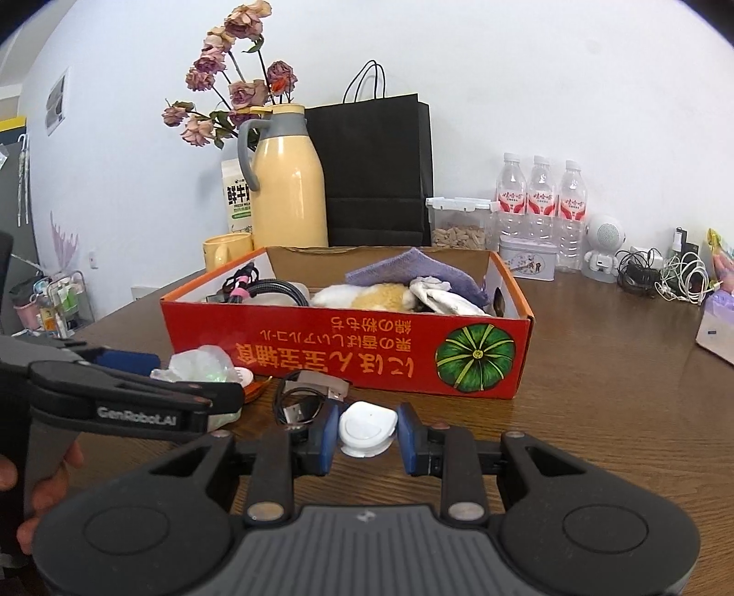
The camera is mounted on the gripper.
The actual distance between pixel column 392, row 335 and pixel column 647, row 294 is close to 56.6 centimetres.
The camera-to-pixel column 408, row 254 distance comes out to 29.2 centimetres.
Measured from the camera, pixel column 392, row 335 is 24.8 centimetres away.
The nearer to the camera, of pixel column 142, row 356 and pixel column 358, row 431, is pixel column 358, row 431.
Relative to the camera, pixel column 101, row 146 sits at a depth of 97.2 centimetres.
